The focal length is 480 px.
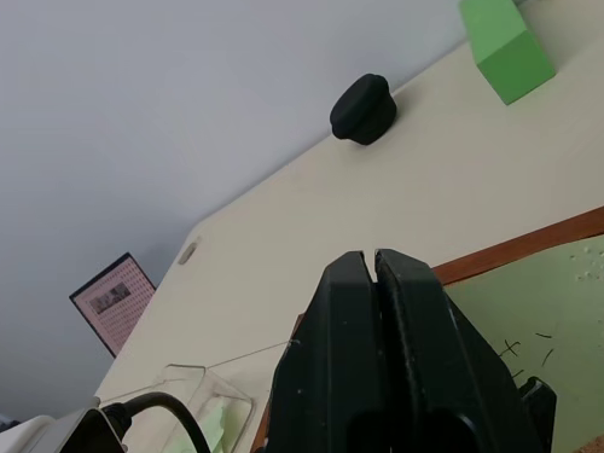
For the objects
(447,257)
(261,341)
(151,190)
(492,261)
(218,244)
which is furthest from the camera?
(151,190)

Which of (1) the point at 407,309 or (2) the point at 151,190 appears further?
(2) the point at 151,190

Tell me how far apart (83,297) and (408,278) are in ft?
3.605

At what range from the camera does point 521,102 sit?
14.62 inches

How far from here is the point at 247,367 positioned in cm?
43.1

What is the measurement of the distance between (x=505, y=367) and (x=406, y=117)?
481 millimetres

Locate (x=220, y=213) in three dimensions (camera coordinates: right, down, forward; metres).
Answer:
(-0.142, -0.023, 0.840)

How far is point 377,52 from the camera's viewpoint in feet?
1.875

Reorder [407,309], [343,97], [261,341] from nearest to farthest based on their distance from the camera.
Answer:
[407,309] → [261,341] → [343,97]

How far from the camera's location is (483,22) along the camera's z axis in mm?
402

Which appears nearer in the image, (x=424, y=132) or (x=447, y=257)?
(x=447, y=257)

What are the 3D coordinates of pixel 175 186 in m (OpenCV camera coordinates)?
(-0.220, -0.069, 0.838)

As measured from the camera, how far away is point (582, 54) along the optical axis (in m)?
0.351

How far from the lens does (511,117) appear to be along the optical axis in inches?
14.50

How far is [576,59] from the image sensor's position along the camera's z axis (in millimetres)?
353

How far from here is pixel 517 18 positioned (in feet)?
1.179

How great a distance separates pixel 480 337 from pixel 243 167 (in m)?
0.714

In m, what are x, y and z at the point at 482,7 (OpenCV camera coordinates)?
(0.165, -0.200, 0.423)

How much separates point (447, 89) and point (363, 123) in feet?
0.309

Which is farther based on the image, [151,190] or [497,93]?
[151,190]

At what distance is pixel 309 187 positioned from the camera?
603mm

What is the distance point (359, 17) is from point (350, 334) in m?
0.552
